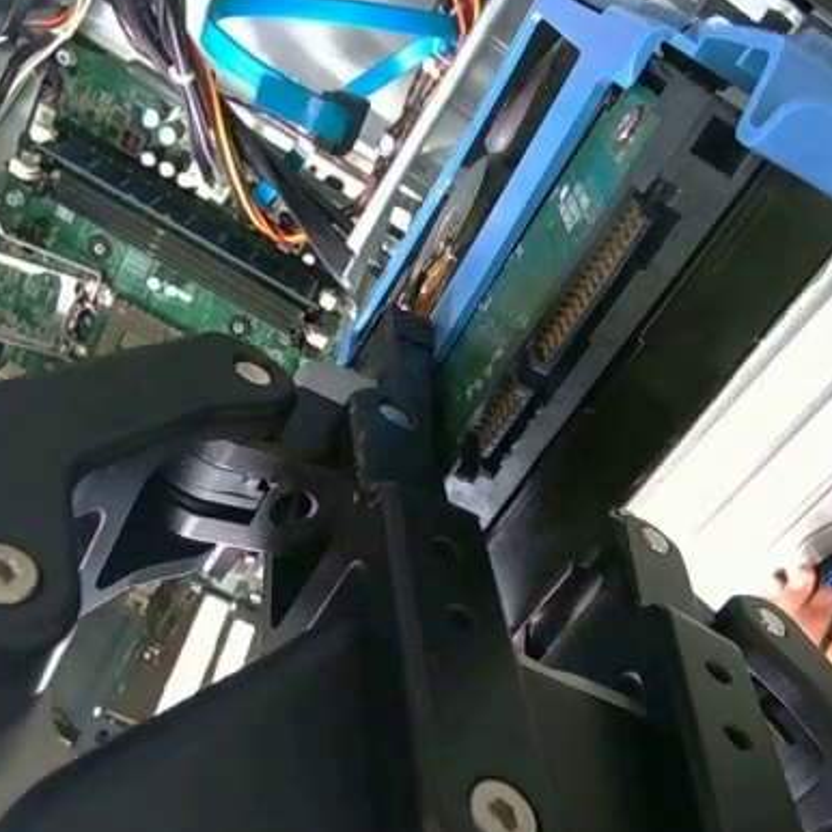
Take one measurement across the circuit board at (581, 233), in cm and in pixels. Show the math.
True size ≈ 5.3 cm
Endpoints: (452, 434), (657, 118)
Size in pixels = √((657 - 452)² + (434 - 118)²) = 377 px
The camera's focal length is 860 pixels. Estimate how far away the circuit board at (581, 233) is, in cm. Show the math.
Distance = focal length × true size / size in pixels = 860 × 5.3 / 377 = 12.1 cm
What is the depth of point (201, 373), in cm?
10.3
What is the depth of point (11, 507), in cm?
7.3
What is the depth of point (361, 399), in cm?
12.0
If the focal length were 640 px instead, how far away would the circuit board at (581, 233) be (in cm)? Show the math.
Distance = focal length × true size / size in pixels = 640 × 5.3 / 377 = 9.0 cm
